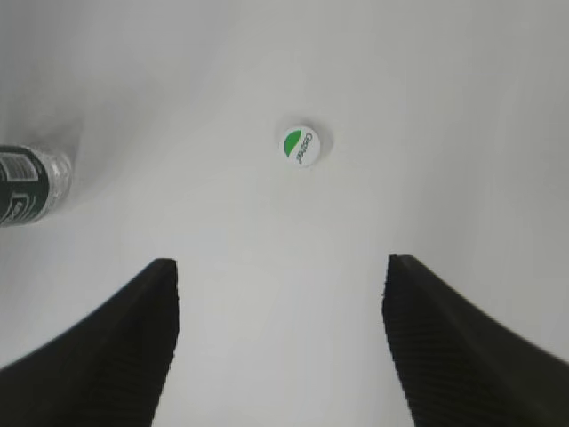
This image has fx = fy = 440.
is point (492, 277) closer than 550 mm to the camera
Write 1 for yes and 0 for no.
Answer:
1
Is point (90, 324) nearer than 40 mm to the camera or not? Write 1 for yes and 0 for no.
Answer:
0
Estimate the distance between the camera and point (335, 398). A rough figure will do.
Answer:
Looking through the camera, point (335, 398) is about 333 mm away.
What depth does the camera see point (291, 198) at? A rough figure will do.
Answer:
Along the camera's viewing axis, point (291, 198) is 328 mm out.
